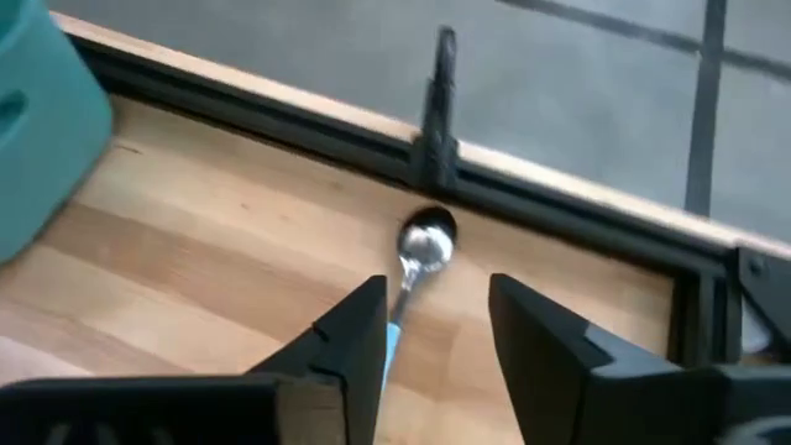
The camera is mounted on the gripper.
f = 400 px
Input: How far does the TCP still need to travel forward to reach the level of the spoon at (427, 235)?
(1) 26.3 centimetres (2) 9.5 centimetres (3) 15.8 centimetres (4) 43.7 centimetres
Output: (2) 9.5 centimetres
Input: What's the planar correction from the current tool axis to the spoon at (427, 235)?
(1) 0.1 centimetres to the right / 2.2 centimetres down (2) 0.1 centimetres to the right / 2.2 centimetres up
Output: (1) 0.1 centimetres to the right / 2.2 centimetres down
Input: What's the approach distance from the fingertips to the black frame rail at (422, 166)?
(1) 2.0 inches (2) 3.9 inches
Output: (2) 3.9 inches
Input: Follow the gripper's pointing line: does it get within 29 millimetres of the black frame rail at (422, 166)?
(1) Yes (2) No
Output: (1) Yes
